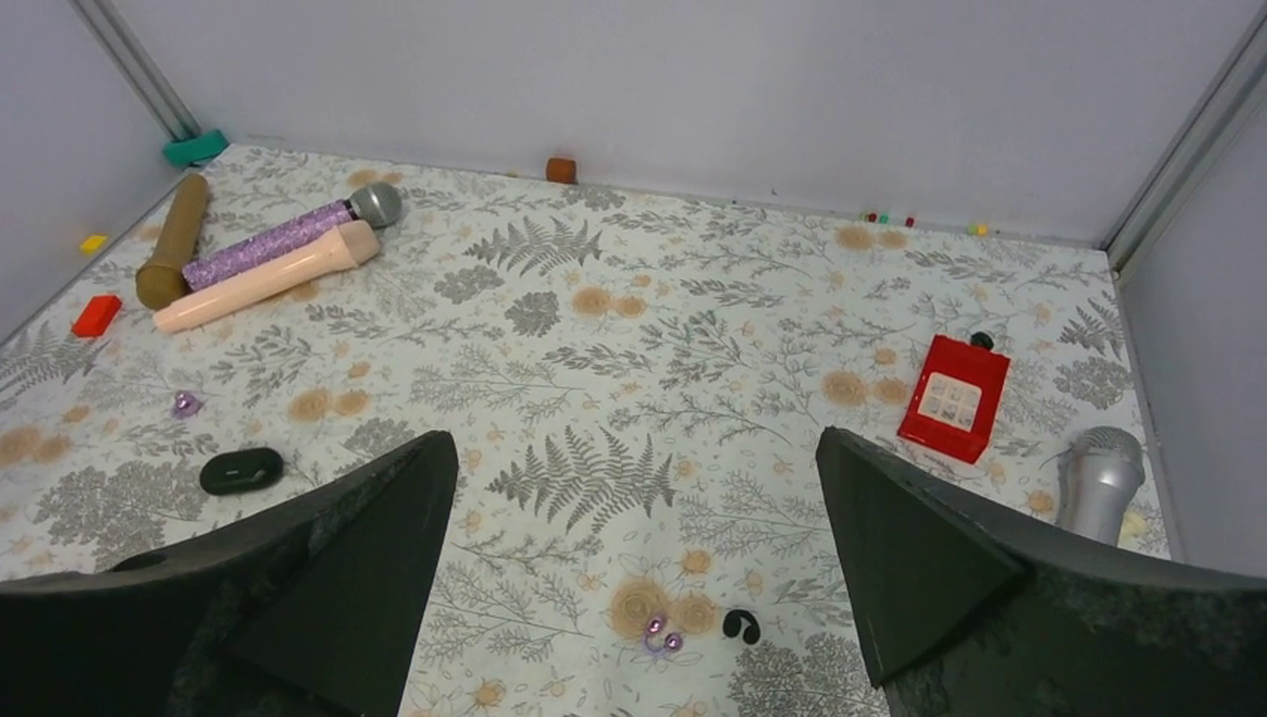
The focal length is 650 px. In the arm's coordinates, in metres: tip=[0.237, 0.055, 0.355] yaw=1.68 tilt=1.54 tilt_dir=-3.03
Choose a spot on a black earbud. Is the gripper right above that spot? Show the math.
Black earbud: at (737, 616)
Where the gripper would land: below the picture
Gap right in the picture ≈ 0.043 m
Gap up in the picture ≈ 0.066 m
Picture right, in the arm's axes = (cos(yaw), sin(yaw)) = (cos(1.68), sin(1.68)) = (-0.109, 0.994)
Picture up, in the arm's axes = (-sin(yaw), cos(yaw)) = (-0.994, -0.109)
Move = gap right × picture right + gap up × picture up = 0.043 × (-0.109, 0.994) + 0.066 × (-0.994, -0.109) = (-0.070, 0.036) m
Goal = tip + move = (0.237, 0.055) + (-0.070, 0.036) = (0.167, 0.091) m
Length of the move = √((-0.070)² + 0.036²) = 0.079 m
Lined up (within 0.02 m)? 0.079 ≥ 0.02, so no
